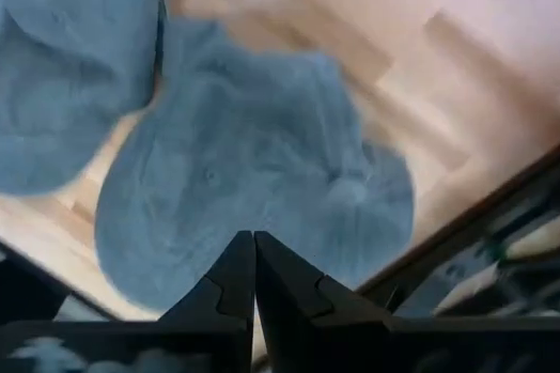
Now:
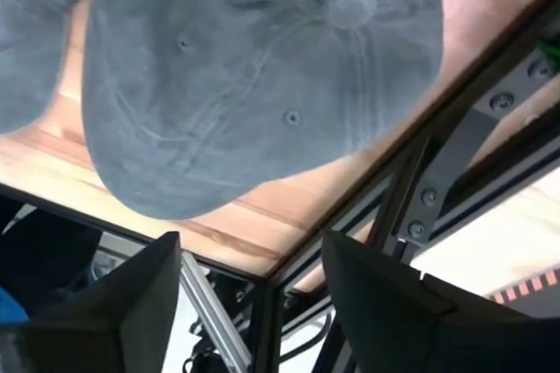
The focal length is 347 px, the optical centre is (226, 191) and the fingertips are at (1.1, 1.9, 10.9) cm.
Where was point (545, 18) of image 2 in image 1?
[485, 220]
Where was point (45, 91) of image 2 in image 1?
[72, 170]
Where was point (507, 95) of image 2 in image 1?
[460, 268]
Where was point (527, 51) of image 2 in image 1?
[474, 240]
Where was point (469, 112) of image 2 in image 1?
[431, 275]
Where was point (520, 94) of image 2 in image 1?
[470, 269]
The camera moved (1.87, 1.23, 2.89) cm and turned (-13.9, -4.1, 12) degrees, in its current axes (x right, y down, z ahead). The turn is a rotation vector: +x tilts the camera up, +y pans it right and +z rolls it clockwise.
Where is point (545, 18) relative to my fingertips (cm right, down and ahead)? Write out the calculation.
Match in image 1: (485, 220)
Lens distortion: small
Without the rotation = (485, 220) rotated by (13.9, 4.1, -12) degrees = (526, 72)
Parallax in y = 72 - 18 = 54 px
Pixels from centre = 72 - 191 = -119 px
Depth = (focal length * move down - pixels from centre * move ahead) / parallax = (347 * 1.23 - (-119) * 2.89) / 54 = (426.81 - (-343.91)) / 54 = 770.72 / 54 = 14.3 cm
Right of the camera ~ 13.3 cm
Down from the camera ~ -7.2 cm
Offset = (right, down, depth) - fingertips = (13.3, -7.2, 14.3) - (1.1, 1.9, 10.9) = (12.2, -9.1, 3.4) cm
Between the fingers? no
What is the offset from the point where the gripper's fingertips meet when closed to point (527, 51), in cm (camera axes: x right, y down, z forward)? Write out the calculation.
Match in image 1: (474, 240)
Lens distortion: small
Without the rotation = (474, 240) rotated by (13.9, 4.1, -12) degrees = (513, 97)
Parallax in y = 97 - 51 = 46 px
Pixels from centre = 97 - 191 = -94 px
Depth = (focal length * move down - pixels from centre * move ahead) / parallax = (347 * 1.23 - (-94) * 2.89) / 46 = (426.81 - (-271.66)) / 46 = 698.47 / 46 = 15.2 cm
Right of the camera = (x - centre x) * depth / focal length = (527 - 226) * 15.2 / 347 = 13.2 cm
Down from the camera = (y - centre y) * depth / focal length = (51 - 191) * 15.2 / 347 = -6.1 cm
Offset = (right, down, depth) - fingertips = (13.2, -6.1, 15.2) - (1.1, 1.9, 10.9) = (12.1, -8.0, 4.3) cm
Between the fingers? no
